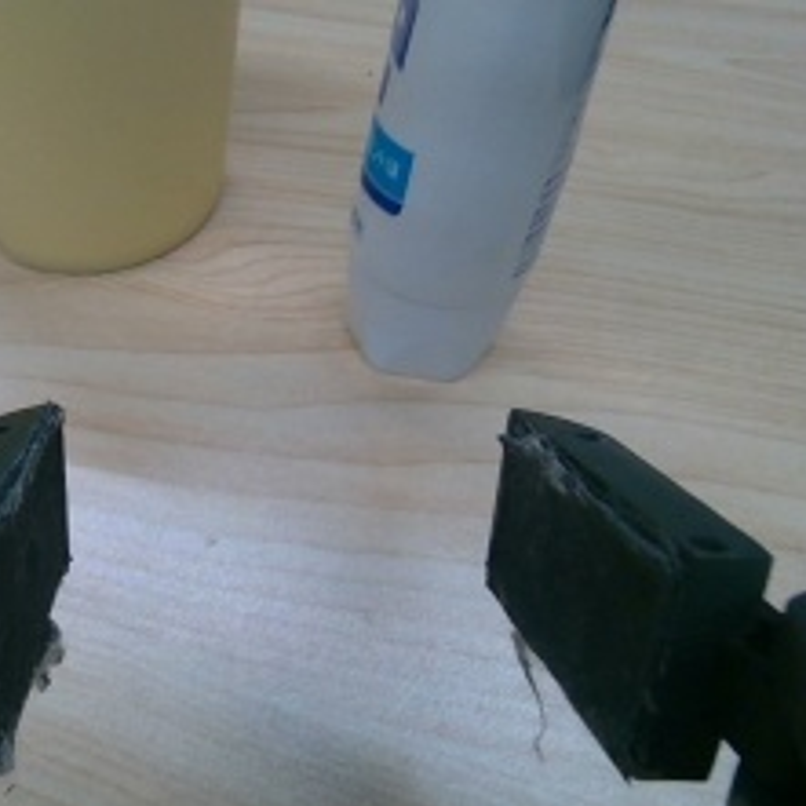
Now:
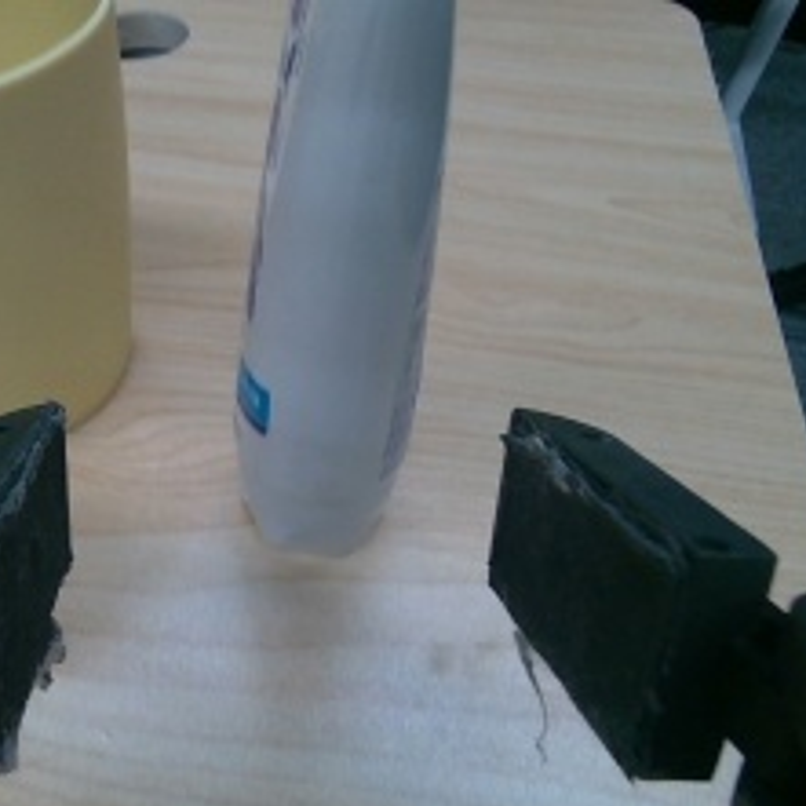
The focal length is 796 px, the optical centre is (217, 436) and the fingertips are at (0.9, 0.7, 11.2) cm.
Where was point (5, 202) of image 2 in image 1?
out of view
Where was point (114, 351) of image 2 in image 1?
[207, 189]
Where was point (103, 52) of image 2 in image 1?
out of view
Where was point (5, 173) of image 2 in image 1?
out of view
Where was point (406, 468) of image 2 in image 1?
[521, 303]
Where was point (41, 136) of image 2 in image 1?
out of view
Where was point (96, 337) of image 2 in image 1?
[189, 180]
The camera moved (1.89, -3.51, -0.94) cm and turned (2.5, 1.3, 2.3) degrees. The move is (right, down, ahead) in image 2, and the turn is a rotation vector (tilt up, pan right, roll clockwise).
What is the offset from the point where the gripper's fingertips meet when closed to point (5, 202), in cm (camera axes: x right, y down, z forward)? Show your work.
In image 1: out of view, so can't triangulate
Estimated depth ≈ 15.0 cm
Right of the camera = (x − centre x) × depth / focal length = (5 − 217) × 15.0 / 796 = -4.0 cm
Down from the camera = (y − centre y) × depth / focal length = (202 − 436) × 15.0 / 796 = -4.4 cm
From the fingertips = (right, down, depth) − fingertips = (-4.0, -4.4, 15.0) − (0.9, 0.7, 11.2) = (-4.9, -5.1, 3.8) cm
Between the fingers? no
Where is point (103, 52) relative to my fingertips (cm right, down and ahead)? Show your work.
In image 1: out of view, so can't triangulate
Estimated depth ≈ 15.2 cm
Right of the camera = (x − centre x) × depth / focal length = (103 − 217) × 15.2 / 796 = -2.2 cm
Down from the camera = (y − centre y) × depth / focal length = (52 − 436) × 15.2 / 796 = -7.3 cm
From the fingertips = (right, down, depth) − fingertips = (-2.2, -7.3, 15.2) − (0.9, 0.7, 11.2) = (-3.1, -8.0, 4.0) cm
Between the fingers? no
